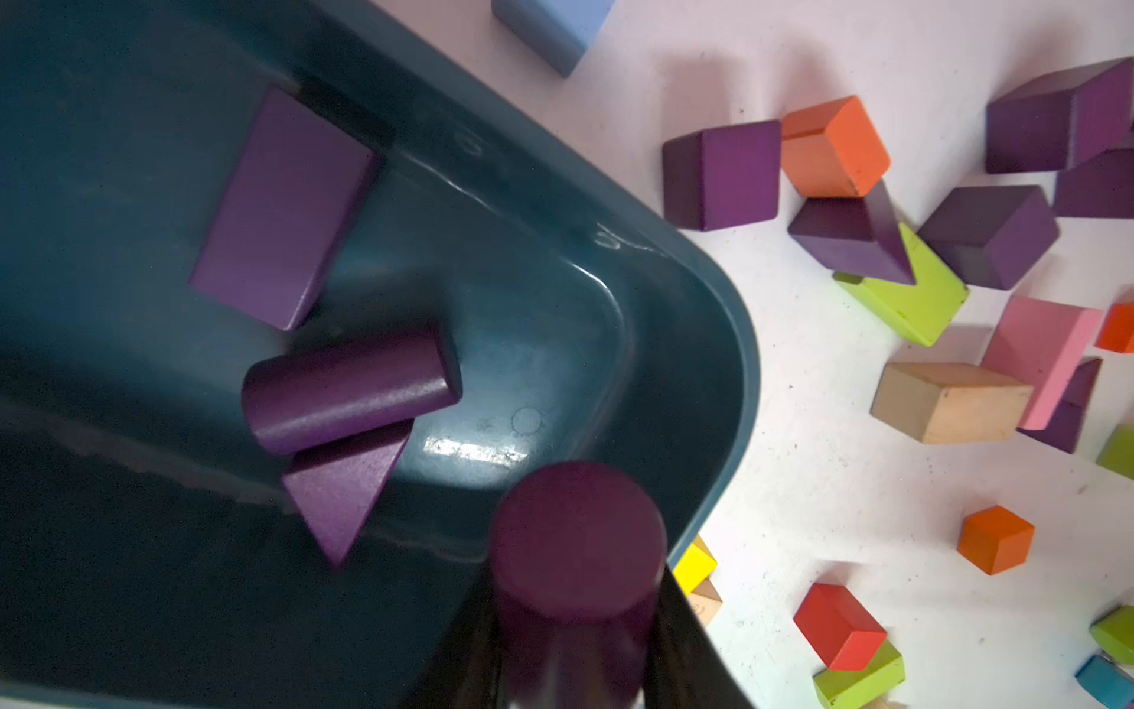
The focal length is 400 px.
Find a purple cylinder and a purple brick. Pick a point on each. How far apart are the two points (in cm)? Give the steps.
Purple cylinder: at (576, 555), depth ≈ 6.1 cm
Purple brick: at (305, 173), depth ≈ 11.3 cm
Offset in the image plane ≈ 10.8 cm
Depth offset = 11.3 − 6.1 = 5.2 cm
Total distance = √(offset in the image plane² + depth offset²) = √(10.8² + 5.2²) = 12.0 cm
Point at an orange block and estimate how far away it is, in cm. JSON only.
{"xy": [836, 158], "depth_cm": 13.6}
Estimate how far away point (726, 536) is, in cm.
22.1
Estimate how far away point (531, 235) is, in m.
0.15
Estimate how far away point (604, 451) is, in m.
0.17
